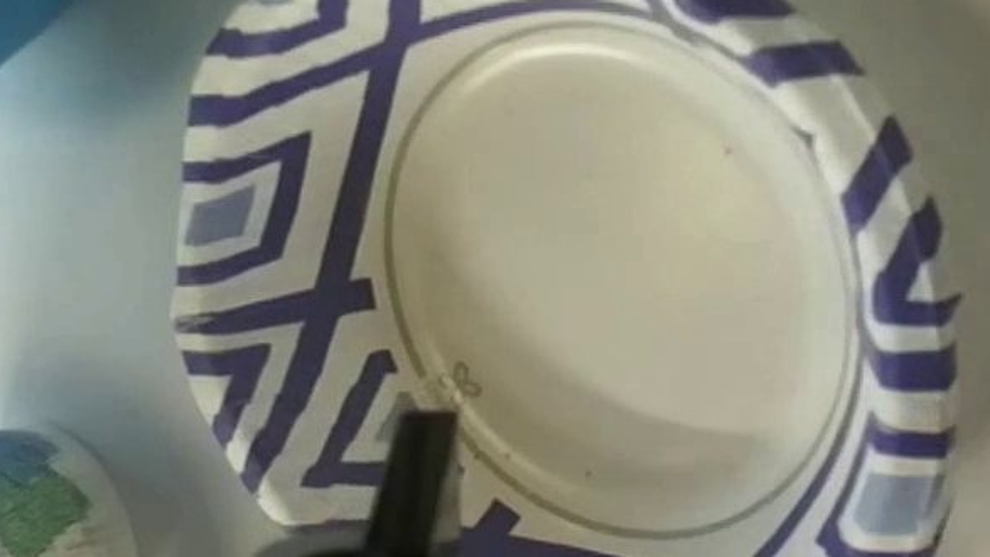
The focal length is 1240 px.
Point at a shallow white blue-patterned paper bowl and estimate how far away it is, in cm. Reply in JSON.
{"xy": [555, 216], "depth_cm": 23.7}
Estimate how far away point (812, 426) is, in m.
0.222
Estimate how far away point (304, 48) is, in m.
0.217
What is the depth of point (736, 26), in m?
0.171
